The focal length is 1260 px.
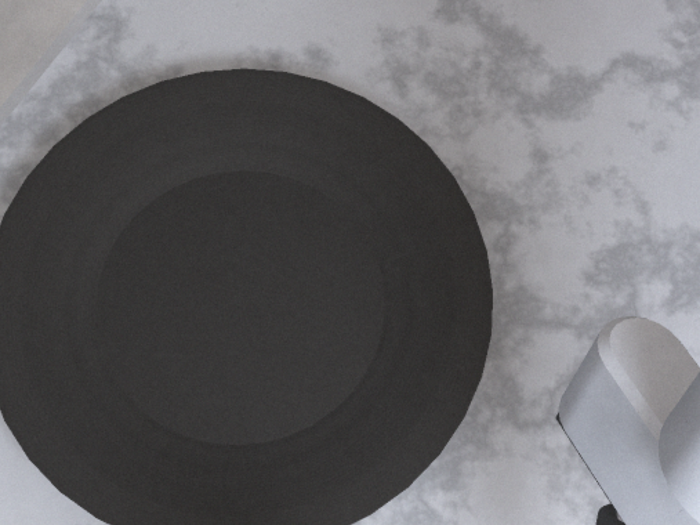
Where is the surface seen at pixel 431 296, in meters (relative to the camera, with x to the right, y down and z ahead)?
(0.042, 0.018, 0.653)

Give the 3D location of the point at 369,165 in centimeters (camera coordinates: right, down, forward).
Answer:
(1.0, -5.2, 67.8)

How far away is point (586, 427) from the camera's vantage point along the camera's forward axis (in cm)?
43.2

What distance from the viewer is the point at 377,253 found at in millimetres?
668

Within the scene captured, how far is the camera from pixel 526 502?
628mm

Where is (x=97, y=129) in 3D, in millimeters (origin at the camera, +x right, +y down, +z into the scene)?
(-136, -72, 678)

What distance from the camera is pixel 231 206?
677 millimetres

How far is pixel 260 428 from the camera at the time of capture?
63.5 cm

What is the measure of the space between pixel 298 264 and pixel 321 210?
0.03 m

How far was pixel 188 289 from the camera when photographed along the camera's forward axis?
660 mm

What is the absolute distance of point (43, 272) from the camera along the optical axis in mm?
654

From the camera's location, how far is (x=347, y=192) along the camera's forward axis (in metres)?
0.68

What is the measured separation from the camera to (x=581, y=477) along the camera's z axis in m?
0.63
